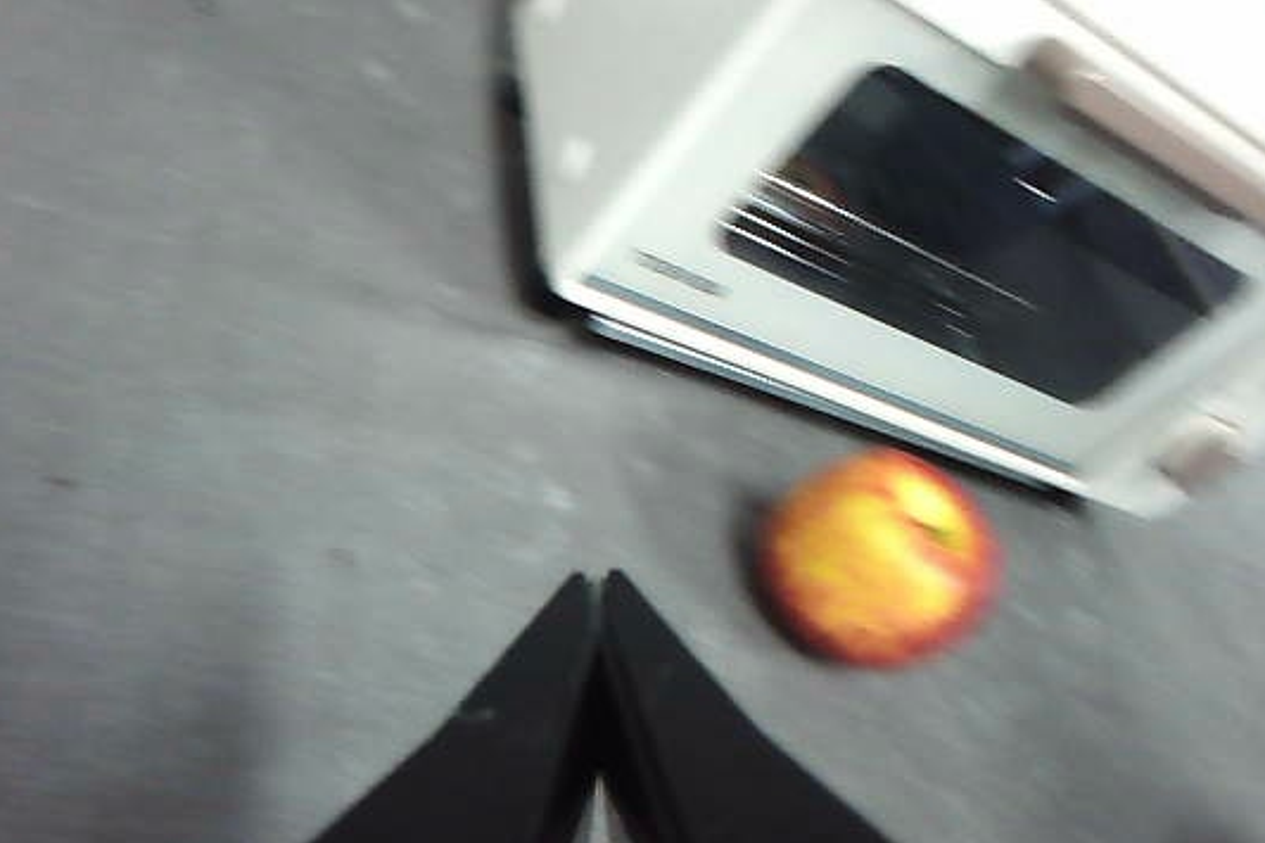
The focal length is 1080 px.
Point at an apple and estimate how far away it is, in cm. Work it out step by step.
Location: (879, 554)
Edge pixels: (783, 614), (976, 507)
Size in pixels = sqrt((976 - 783)^2 + (614 - 507)^2) = 221 px
Real size: about 7.8 cm
Distance = focal length * real size / size in pixels = 1080 * 7.8 / 221 = 38.1 cm
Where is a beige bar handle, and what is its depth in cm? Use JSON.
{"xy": [1085, 89], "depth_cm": 32.7}
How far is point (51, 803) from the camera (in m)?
0.221
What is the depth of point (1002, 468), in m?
0.520
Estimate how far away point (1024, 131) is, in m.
0.371
